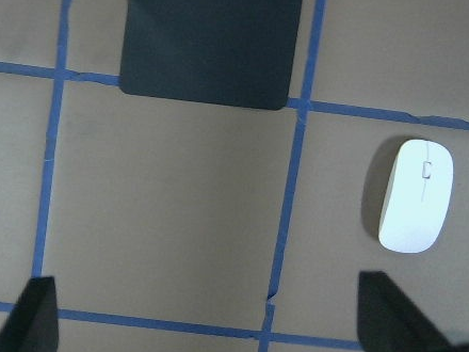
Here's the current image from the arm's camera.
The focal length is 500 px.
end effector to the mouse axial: 12.2 inches.
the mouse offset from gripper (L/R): Right by 9.0 inches.
